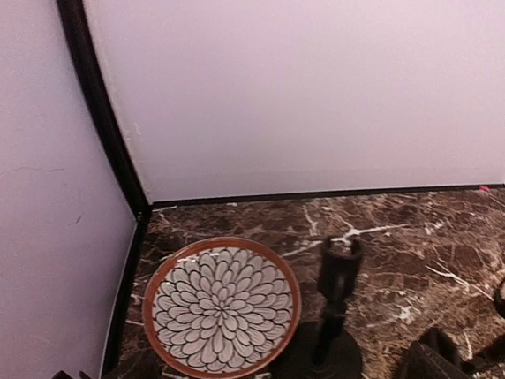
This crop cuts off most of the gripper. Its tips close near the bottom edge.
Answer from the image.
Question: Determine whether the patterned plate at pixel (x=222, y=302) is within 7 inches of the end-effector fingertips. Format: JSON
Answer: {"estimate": false}

